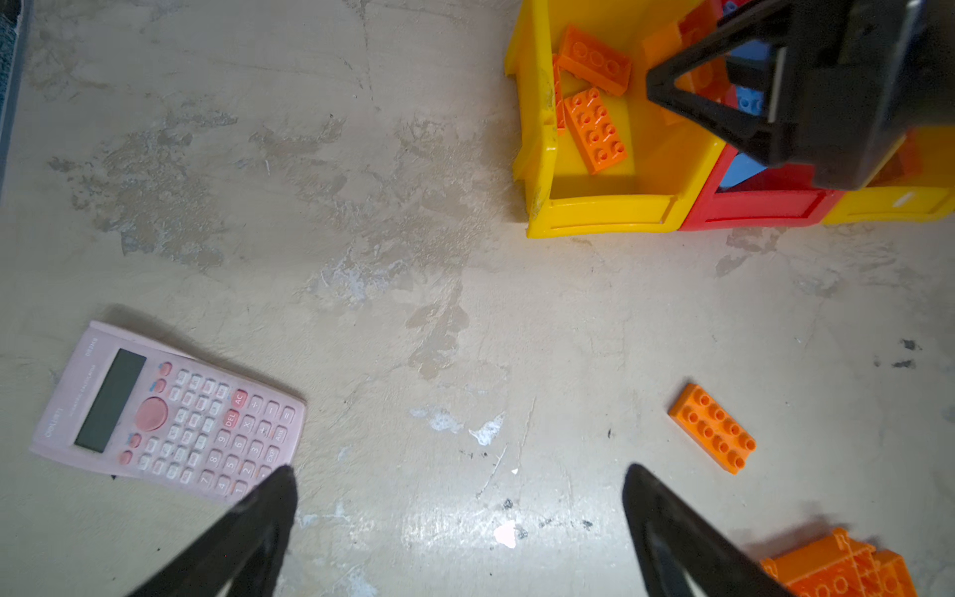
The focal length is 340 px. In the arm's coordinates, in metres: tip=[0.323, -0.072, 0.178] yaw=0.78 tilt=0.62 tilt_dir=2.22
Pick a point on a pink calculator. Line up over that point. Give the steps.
Pink calculator: pixel (150, 415)
Where the gripper would land: (435, 393)
Error right in the picture: about -0.189 m
Error up in the picture: about -0.009 m
Picture right, in the arm's axes = (cos(yaw), sin(yaw)) = (cos(0.78), sin(0.78)) = (0.711, 0.703)
Picture up, in the arm's axes = (-sin(yaw), cos(yaw)) = (-0.703, 0.711)
Move = error right * picture right + error up * picture up = -0.189 * (0.711, 0.703) + (-0.009) * (-0.703, 0.711) = (-0.128, -0.139) m
Goal = tip + move = (0.323, -0.072) + (-0.128, -0.139) = (0.195, -0.211) m
Length of the move = sqrt((-0.128)^2 + (-0.139)^2) = 0.189 m
Lined up to begin with (within 0.02 m)? 0.189 >= 0.02, so no
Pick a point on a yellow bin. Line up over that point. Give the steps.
Yellow bin: pixel (678, 148)
Where the gripper would land: (435, 393)
Error right in the picture: about 0.172 m
Error up in the picture: about 0.165 m
Picture right, in the arm's axes = (cos(yaw), sin(yaw)) = (cos(0.78), sin(0.78)) = (0.711, 0.703)
Picture up, in the arm's axes = (-sin(yaw), cos(yaw)) = (-0.703, 0.711)
Move = error right * picture right + error up * picture up = 0.172 * (0.711, 0.703) + 0.165 * (-0.703, 0.711) = (0.006, 0.238) m
Goal = tip + move = (0.323, -0.072) + (0.006, 0.238) = (0.329, 0.166) m
Length of the move = sqrt(0.006^2 + 0.238^2) = 0.238 m
Lined up to begin with (within 0.02 m)? 0.238 >= 0.02, so no
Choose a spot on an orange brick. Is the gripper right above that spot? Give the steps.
Orange brick: pixel (698, 413)
Where the gripper would land: (435, 393)
Error right in the picture: about 0.205 m
Error up in the picture: about -0.016 m
Picture right, in the arm's axes = (cos(yaw), sin(yaw)) = (cos(0.78), sin(0.78)) = (0.711, 0.703)
Picture up, in the arm's axes = (-sin(yaw), cos(yaw)) = (-0.703, 0.711)
Move = error right * picture right + error up * picture up = 0.205 * (0.711, 0.703) + (-0.016) * (-0.703, 0.711) = (0.157, 0.133) m
Goal = tip + move = (0.323, -0.072) + (0.157, 0.133) = (0.480, 0.061) m
Length of the move = sqrt(0.157^2 + 0.133^2) = 0.206 m
Lined up (within 0.02 m)? 0.206 >= 0.02, so no
